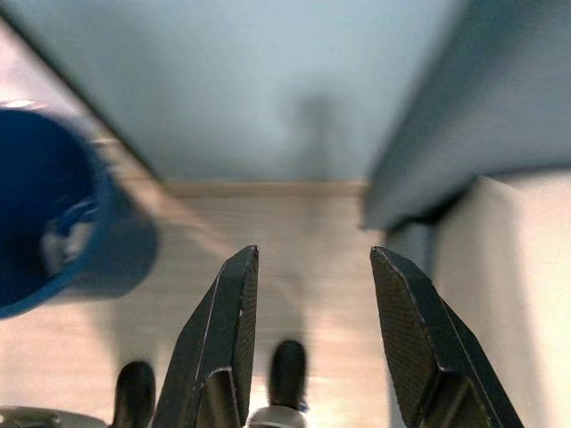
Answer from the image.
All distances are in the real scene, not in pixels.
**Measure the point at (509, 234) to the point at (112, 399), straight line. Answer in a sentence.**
The estimated distance from the point at (112, 399) to the point at (509, 234) is 0.707 m.

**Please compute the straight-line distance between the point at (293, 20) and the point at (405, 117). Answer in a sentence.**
The distance of the point at (293, 20) from the point at (405, 117) is about 0.204 m.

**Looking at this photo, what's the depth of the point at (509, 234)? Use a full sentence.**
The distance from the camera to the point at (509, 234) comes out to 0.393 m.

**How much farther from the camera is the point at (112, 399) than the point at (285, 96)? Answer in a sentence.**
Seen from the camera, the point at (112, 399) lies further off than the point at (285, 96) by about 0.232 m.

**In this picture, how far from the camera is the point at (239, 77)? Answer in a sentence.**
From the viewpoint of this photo, the point at (239, 77) is 0.407 m away.

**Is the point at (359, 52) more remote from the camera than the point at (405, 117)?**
No

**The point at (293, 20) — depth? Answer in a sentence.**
The distance between the lens and the point at (293, 20) is 0.324 m.

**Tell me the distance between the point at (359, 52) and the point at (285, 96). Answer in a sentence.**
As the crow flies, the point at (359, 52) to the point at (285, 96) is 0.111 m.

